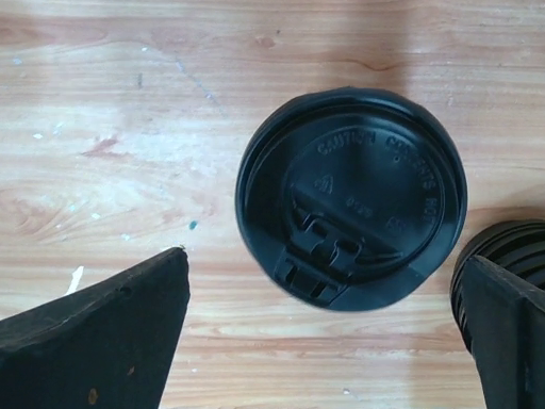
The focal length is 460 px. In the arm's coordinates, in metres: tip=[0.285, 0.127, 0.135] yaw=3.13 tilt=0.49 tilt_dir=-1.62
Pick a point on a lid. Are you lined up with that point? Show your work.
Lid: pixel (351, 200)
Going straight down, the gripper lands at: (326, 228)
Offset right in the picture ≈ 0.010 m
Offset up in the picture ≈ 0.011 m
Picture right, in the arm's axes = (cos(yaw), sin(yaw)) = (cos(3.13), sin(3.13)) = (-1.000, 0.012)
Picture up, in the arm's axes = (-sin(yaw), cos(yaw)) = (-0.012, -1.000)
Move = offset right × picture right + offset up × picture up = 0.010 × (-1.000, 0.012) + 0.011 × (-0.012, -1.000) = (-0.010, -0.011) m
New position = tip + move = (0.285, 0.127) + (-0.010, -0.011) = (0.275, 0.116) m
Length of the move = √((-0.010)² + (-0.011)²) = 0.015 m
Lined up (within 0.02 m)? 0.015 < 0.02, so yes
